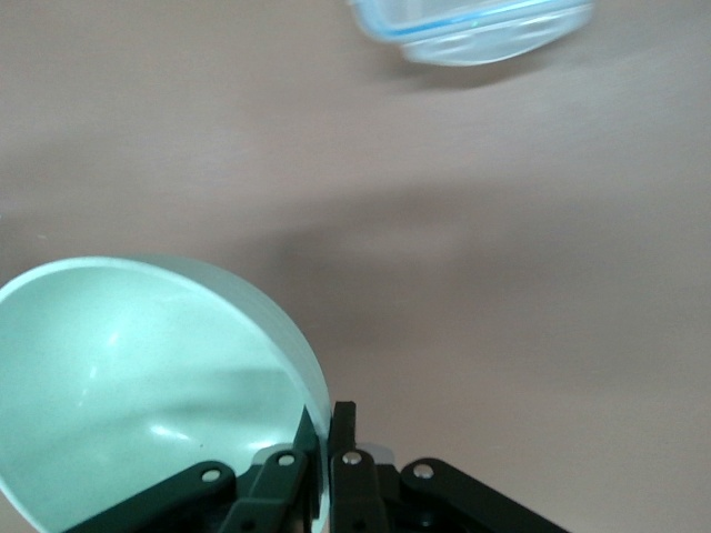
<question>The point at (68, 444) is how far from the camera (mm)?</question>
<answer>172 millimeters</answer>
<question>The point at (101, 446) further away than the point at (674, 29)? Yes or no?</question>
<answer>no</answer>
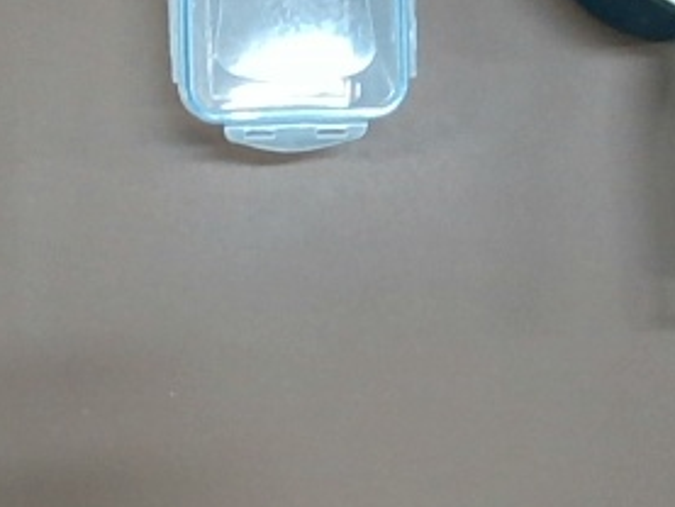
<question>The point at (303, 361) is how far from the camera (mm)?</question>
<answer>621 millimeters</answer>
